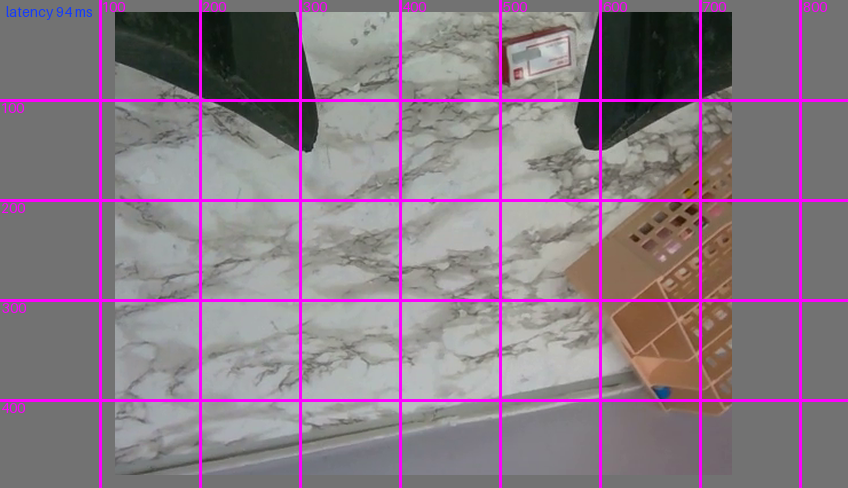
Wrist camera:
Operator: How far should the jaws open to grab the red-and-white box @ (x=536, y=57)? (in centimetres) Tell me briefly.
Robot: Around 3.7 cm, I'd say.
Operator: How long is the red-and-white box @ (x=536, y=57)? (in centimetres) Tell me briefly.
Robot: It's 7.0 cm long.
